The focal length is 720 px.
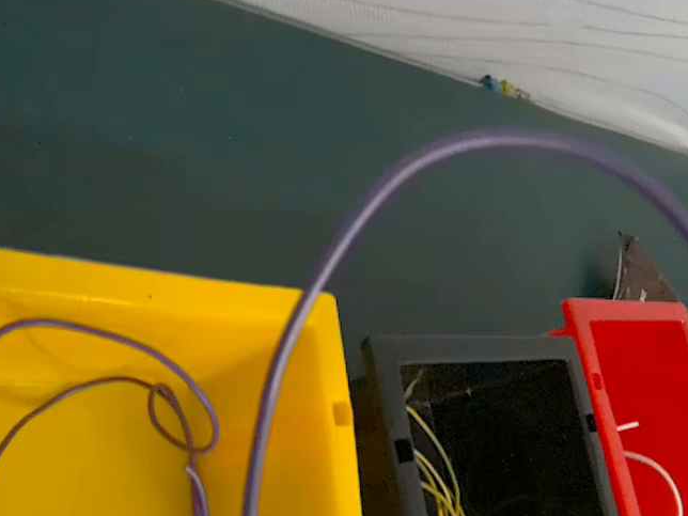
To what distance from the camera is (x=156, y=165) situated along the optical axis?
0.288 m

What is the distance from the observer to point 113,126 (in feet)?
0.925

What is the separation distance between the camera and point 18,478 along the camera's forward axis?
209mm

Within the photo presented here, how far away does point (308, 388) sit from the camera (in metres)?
0.208

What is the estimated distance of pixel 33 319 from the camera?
0.543ft

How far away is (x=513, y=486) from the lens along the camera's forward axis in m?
0.306

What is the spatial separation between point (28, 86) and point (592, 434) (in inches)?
9.80

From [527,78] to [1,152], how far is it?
0.401m

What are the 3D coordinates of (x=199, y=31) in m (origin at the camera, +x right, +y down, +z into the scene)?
(-0.065, -0.094, 0.328)

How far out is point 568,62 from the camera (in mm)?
540

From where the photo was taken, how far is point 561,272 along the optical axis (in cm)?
47.1

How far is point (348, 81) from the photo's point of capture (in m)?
0.387

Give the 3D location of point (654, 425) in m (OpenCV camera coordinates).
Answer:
(0.165, 0.085, 0.385)

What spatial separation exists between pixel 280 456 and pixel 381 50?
30.5 cm

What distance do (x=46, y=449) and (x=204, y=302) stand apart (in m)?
0.078

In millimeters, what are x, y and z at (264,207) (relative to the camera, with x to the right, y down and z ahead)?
(-36, -20, 319)

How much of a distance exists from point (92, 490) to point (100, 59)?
0.158 m
